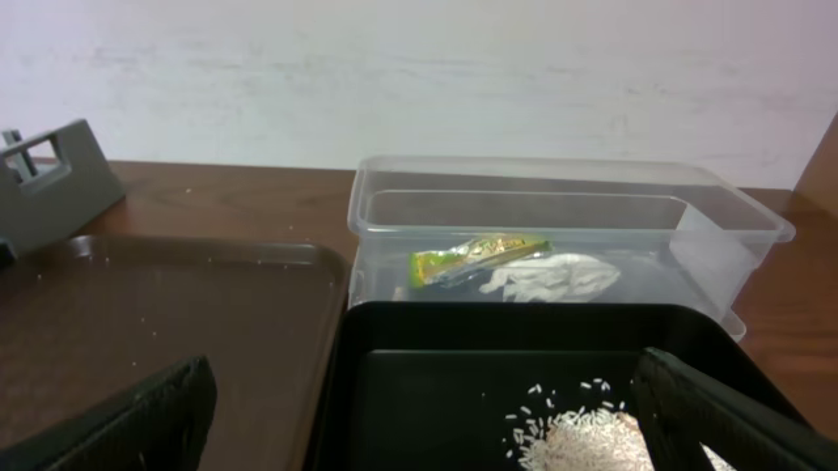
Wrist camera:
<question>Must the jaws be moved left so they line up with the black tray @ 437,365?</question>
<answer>No</answer>
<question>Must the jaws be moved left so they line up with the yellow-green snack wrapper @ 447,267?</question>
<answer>No</answer>
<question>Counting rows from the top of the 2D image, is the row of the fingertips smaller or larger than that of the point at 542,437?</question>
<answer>The row number is smaller for the fingertips.</answer>
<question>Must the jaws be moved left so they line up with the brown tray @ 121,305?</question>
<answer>Yes</answer>
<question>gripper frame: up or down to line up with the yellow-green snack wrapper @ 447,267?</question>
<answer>It's down.</answer>
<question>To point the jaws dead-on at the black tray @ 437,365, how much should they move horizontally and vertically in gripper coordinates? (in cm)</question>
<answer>The in-plane displacement from the gripper axis to the black tray @ 437,365 amounts to 2 centimetres to the right and 15 centimetres down.</answer>
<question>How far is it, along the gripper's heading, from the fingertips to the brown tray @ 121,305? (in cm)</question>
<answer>22 centimetres more.</answer>
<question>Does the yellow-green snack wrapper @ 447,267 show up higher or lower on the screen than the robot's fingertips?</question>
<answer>The yellow-green snack wrapper @ 447,267 is higher in the image.</answer>
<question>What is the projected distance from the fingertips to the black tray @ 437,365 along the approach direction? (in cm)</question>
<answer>17 centimetres from the fingertips.</answer>
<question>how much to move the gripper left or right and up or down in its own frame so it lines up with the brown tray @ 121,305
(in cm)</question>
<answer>The gripper should go 25 centimetres to the left and 13 centimetres down.</answer>
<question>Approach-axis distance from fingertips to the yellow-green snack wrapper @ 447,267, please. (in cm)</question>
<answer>25 centimetres along the approach axis.</answer>
